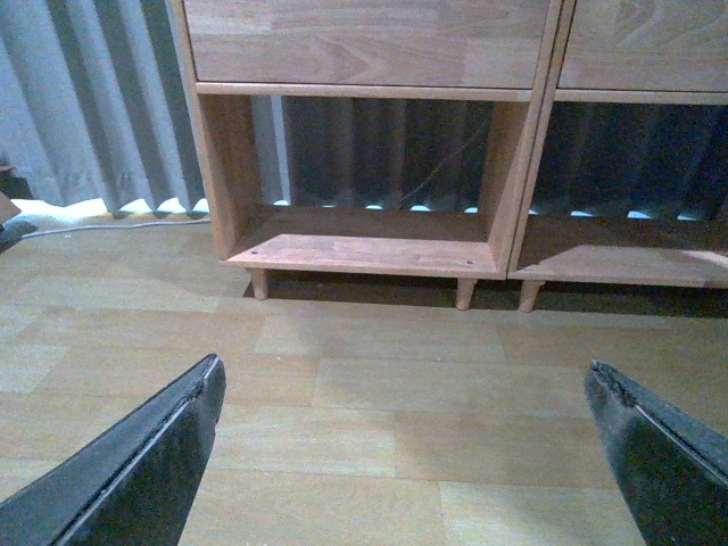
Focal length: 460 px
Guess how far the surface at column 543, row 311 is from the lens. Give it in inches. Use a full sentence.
The z-distance from the camera to the surface at column 543, row 311 is 40.0 in.
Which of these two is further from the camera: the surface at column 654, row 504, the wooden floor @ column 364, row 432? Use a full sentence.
As for the surface at column 654, row 504 and the wooden floor @ column 364, row 432, the farther away is the wooden floor @ column 364, row 432.
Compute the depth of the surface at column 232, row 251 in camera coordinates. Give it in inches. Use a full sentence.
Seen from the camera, the surface at column 232, row 251 lies at a depth of 38.4 in.
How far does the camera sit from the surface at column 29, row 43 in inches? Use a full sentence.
In camera coordinates, the surface at column 29, row 43 has a depth of 42.7 in.
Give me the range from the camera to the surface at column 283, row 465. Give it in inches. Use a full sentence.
Looking through the camera, the surface at column 283, row 465 is about 27.3 in away.
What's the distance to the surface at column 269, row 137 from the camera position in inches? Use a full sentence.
Relative to the camera, the surface at column 269, row 137 sits at a depth of 44.6 in.
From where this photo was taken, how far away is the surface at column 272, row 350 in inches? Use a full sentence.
The depth of the surface at column 272, row 350 is 35.7 in.
